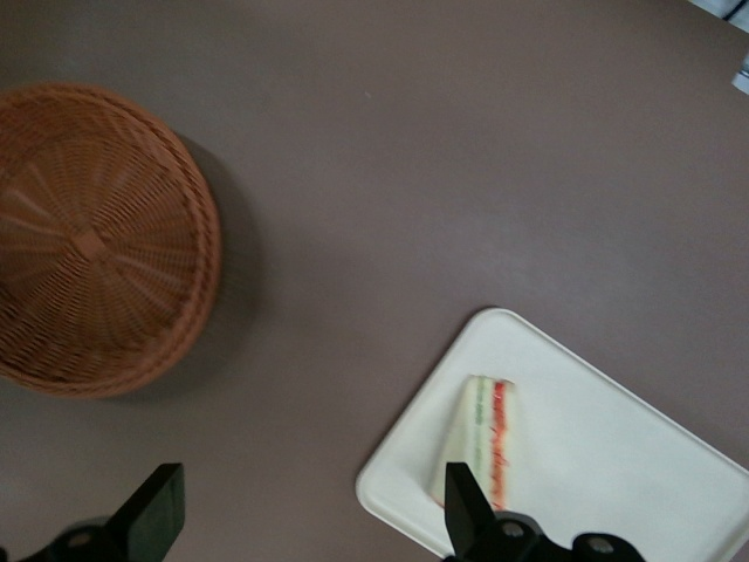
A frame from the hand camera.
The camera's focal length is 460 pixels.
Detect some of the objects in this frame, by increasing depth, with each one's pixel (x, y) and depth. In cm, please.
- brown wicker basket: [110, 231]; 45.4 cm
- white tray: [591, 456]; 47.7 cm

